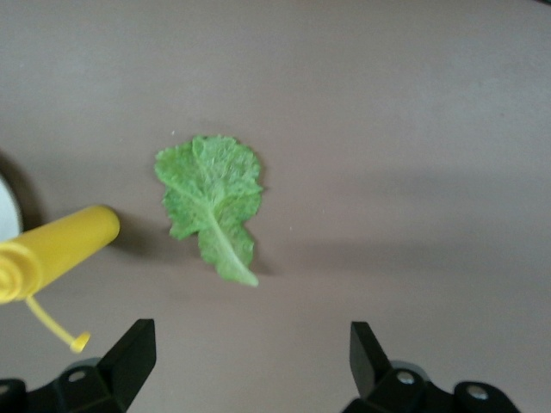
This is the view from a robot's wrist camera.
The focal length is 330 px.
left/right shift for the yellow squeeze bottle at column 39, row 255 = 7 in left
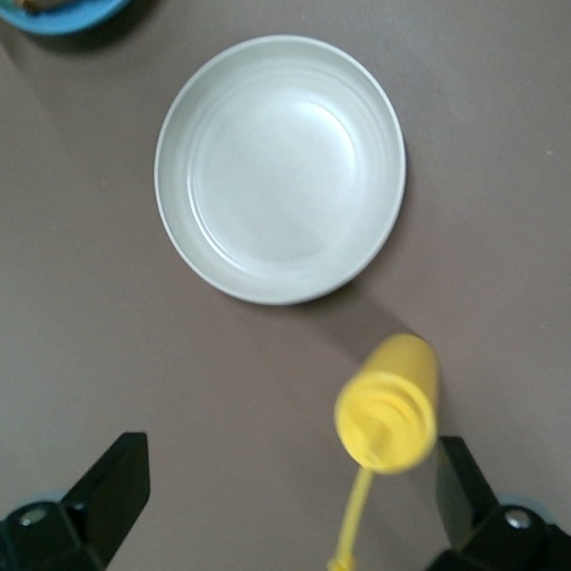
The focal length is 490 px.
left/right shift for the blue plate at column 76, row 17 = 8 in left
